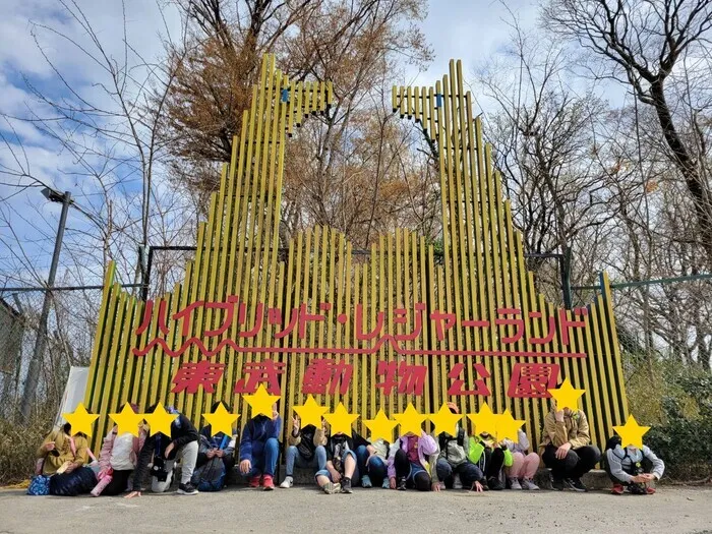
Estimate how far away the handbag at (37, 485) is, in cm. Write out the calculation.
Edges: (27, 489), (49, 489)
Actual size ≈ 23.2 cm
Size in the image = 49 − 27 = 22 px
Focal length ≈ 510 px
Distance from the camera = focal length × actual size / size in the image = 510 × 23.2 / 22 = 537.8 cm
